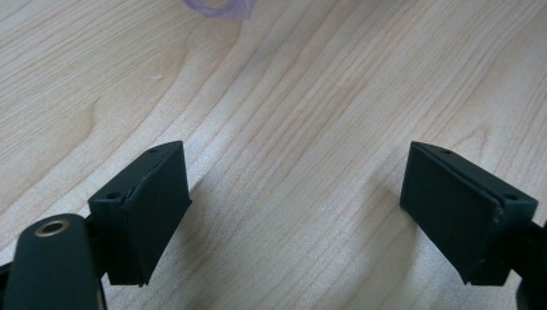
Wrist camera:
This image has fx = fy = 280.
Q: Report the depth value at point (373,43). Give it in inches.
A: 5.4 inches
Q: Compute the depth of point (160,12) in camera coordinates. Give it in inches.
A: 5.7 inches
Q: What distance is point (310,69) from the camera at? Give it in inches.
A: 5.1 inches
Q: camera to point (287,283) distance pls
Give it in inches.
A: 3.5 inches
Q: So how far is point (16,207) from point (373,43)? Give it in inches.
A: 6.4 inches
